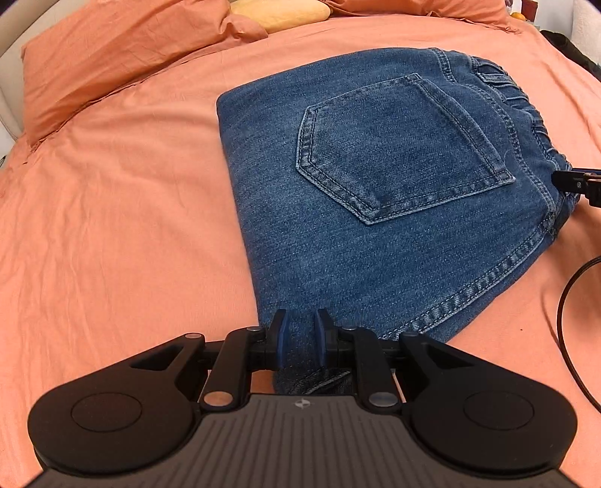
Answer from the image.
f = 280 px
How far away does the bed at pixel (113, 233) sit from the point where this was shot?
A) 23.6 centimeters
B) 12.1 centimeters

A) 23.6 centimeters

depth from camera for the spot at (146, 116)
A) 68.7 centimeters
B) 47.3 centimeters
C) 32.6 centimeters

C) 32.6 centimeters

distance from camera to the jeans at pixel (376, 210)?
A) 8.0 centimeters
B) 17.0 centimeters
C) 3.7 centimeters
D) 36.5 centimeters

B) 17.0 centimeters

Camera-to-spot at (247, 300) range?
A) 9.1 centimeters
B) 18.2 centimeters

B) 18.2 centimeters

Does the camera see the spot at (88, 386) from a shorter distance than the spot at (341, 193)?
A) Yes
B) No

A) Yes

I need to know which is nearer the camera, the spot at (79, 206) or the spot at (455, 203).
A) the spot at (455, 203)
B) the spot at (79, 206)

A) the spot at (455, 203)

